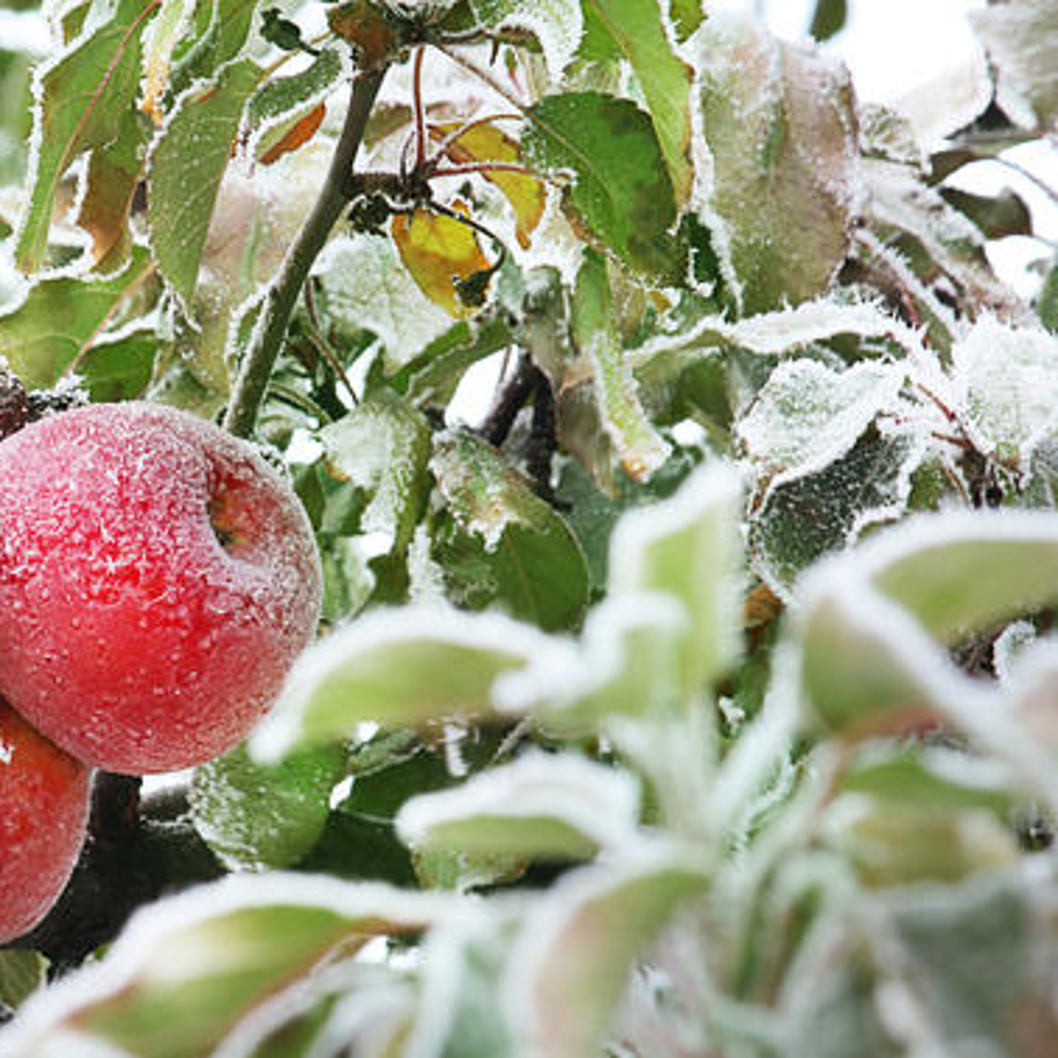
the thin twig near (300, 261) camera depth: 0.572 m.
required jaw opening for the thin twig near (300, 261): 0.005 m.
the apple cluster near (40, 583) z distance from camera: 0.565 m.
